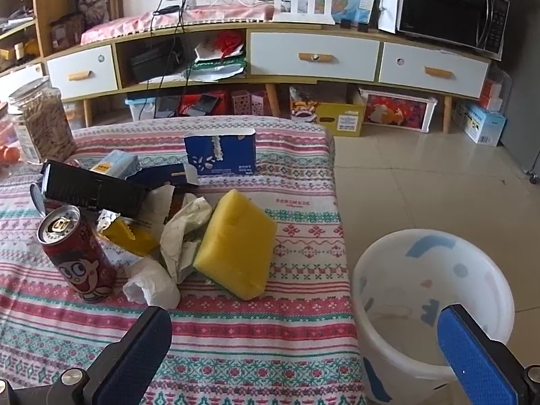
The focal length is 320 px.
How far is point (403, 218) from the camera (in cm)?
86.5
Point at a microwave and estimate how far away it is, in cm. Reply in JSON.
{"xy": [426, 5], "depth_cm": 88.5}
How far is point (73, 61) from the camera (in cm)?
92.6
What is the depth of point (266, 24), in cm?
96.6
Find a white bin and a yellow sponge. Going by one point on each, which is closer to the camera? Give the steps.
White bin: at (411, 274), depth ~ 41.2 cm
Yellow sponge: at (233, 255), depth ~ 25.1 cm
Compare the depths: 25.1 < 41.2
Closer: yellow sponge
